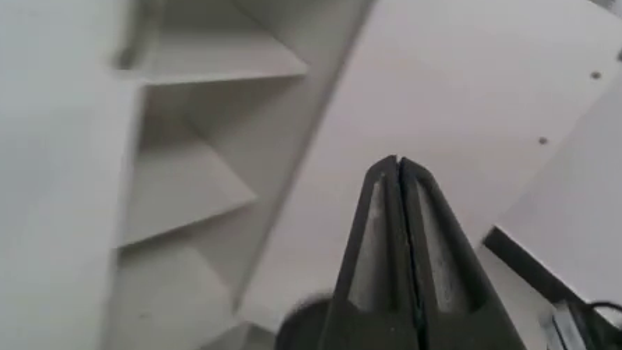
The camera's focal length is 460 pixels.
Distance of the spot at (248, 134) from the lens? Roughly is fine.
0.42 m
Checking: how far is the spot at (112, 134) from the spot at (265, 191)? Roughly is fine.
0.21 m
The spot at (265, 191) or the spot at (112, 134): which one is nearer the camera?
the spot at (112, 134)
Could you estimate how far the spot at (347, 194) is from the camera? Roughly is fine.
0.40 m
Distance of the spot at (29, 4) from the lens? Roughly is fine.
0.17 m
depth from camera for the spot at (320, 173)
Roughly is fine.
0.39 m
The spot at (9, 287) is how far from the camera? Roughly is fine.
0.23 m
